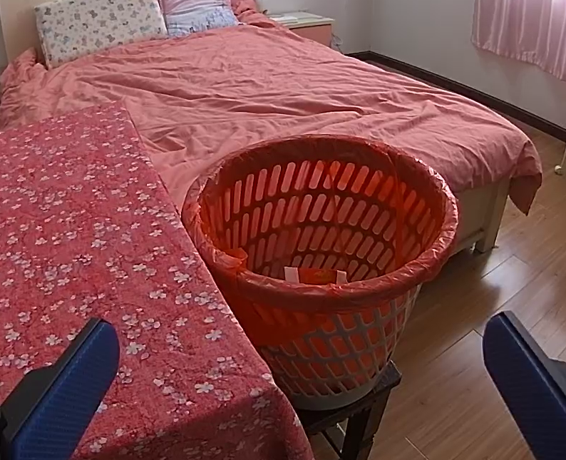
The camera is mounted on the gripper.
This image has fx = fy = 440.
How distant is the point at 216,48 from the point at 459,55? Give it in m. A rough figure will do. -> 1.62 m
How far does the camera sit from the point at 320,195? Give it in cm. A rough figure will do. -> 58 cm
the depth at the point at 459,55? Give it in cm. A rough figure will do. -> 253 cm
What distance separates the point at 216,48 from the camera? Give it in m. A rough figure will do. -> 1.86 m
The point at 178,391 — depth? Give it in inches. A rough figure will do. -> 10 in
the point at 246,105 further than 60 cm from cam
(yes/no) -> Yes
